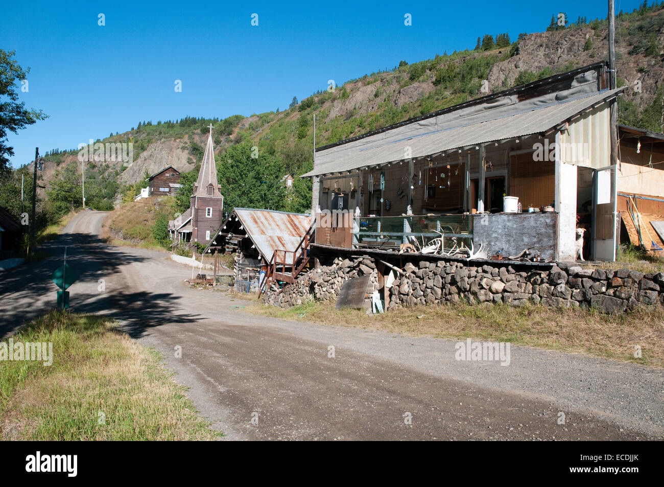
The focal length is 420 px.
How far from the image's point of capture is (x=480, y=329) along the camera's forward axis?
10547mm

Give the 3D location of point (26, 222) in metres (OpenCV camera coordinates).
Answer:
(-31.20, -2.14, 42.91)

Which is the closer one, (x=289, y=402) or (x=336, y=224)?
(x=289, y=402)

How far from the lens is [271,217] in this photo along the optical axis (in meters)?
27.6

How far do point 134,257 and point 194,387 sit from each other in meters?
39.5

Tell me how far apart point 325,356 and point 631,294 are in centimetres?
664

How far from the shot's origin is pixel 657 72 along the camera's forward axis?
198 ft

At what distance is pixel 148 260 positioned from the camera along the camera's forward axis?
41.0 meters

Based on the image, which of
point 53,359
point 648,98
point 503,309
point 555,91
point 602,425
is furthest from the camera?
point 648,98

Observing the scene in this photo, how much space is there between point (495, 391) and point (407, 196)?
13080 millimetres

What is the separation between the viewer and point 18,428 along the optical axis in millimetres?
5203

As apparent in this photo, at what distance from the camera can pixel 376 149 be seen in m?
20.6

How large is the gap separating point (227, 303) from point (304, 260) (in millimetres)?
5649

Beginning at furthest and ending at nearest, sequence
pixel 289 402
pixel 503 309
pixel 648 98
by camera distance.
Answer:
pixel 648 98
pixel 503 309
pixel 289 402

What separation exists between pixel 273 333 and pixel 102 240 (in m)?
48.9

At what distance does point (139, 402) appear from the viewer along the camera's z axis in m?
5.76

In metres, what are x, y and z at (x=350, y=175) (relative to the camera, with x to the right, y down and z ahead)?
(0.76, -2.88, 17.64)

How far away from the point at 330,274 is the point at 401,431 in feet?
46.1

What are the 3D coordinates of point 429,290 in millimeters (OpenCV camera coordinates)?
(3092, 1469, 13266)

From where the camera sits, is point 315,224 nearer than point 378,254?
No

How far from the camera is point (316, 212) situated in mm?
21469

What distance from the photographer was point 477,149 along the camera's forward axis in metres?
12.7

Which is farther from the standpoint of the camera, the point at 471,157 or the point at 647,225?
the point at 471,157
